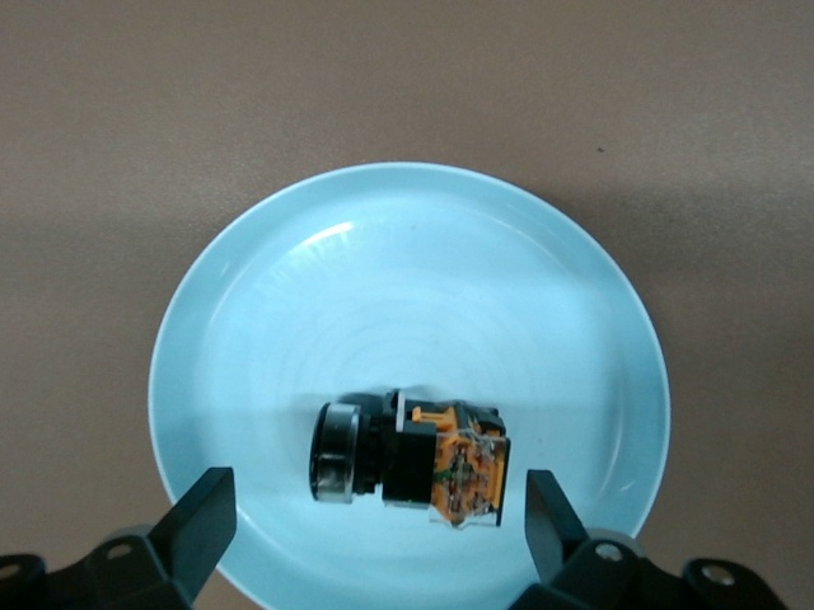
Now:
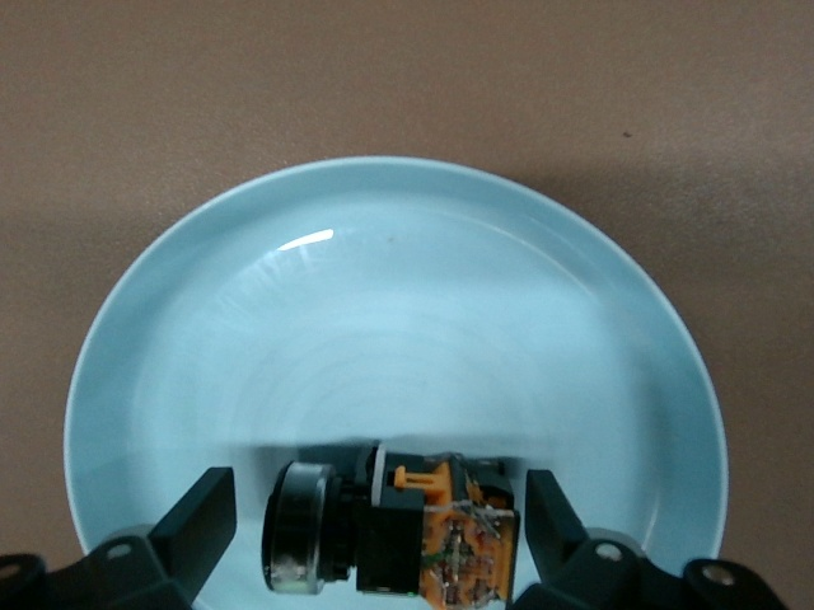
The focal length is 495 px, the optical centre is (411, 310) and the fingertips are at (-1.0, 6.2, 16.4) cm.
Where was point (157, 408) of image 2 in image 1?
[220, 360]
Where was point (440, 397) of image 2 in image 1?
[449, 354]
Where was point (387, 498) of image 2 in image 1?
[407, 427]
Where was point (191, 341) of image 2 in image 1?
[248, 305]
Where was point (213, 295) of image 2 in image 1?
[268, 269]
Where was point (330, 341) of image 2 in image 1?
[361, 307]
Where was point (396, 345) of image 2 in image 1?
[415, 312]
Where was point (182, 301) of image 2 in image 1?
[243, 274]
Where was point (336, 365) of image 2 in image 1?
[366, 326]
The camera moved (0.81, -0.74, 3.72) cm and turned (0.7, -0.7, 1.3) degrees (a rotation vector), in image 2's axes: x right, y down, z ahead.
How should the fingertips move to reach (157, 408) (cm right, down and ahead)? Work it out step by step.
Match in image 1: (220, 360)
Lens distortion: small
Corrected for the turn = (220, 360) rotated by (-0.7, 0.7, -1.3) degrees = (228, 370)
Shift in x = 228 - 157 = 71 px
Pixels from centre = 228 - 411 = -183 px
Depth = (focal length * move right - pixels from centre * move ahead) / shift = (495 * 0.81 - (-183) * 3.72) / 71 = (400.95 - (-680.76)) / 71 = 1081.71 / 71 = 15.2 cm
Right of the camera = (x - centre x) * depth / focal length = (157 - 411) * 15.2 / 495 = -7.8 cm
Down from the camera = (y - centre y) * depth / focal length = (408 - 310) * 15.2 / 495 = 3.0 cm
Offset = (right, down, depth) - fingertips = (-7.8, 3.0, 15.2) - (-1.0, 6.2, 16.4) = (-6.8, -3.2, -1.2) cm
Between the fingers? no
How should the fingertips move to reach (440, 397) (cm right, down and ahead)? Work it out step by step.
Match in image 1: (449, 354)
Lens distortion: small
Corrected for the turn = (449, 354) rotated by (-0.7, 0.7, -1.3) degrees = (456, 359)
Shift in y = 359 - 397 = -38 px
Pixels from centre = 359 - 310 = 49 px
Depth = (focal length * move down - pixels from centre * move ahead) / shift = (495 * (-0.74) - 49 * 3.72) / (-38) = (-366.3 - 182.28) / (-38) = -548.58 / (-38) = 14.4 cm
Right of the camera = (x - centre x) * depth / focal length = (440 - 411) * 14.4 / 495 = 0.8 cm
Down from the camera = (y - centre y) * depth / focal length = (397 - 310) * 14.4 / 495 = 2.5 cm
Offset = (right, down, depth) - fingertips = (0.8, 2.5, 14.4) - (-1.0, 6.2, 16.4) = (1.8, -3.7, -2.0) cm
Between the fingers? no
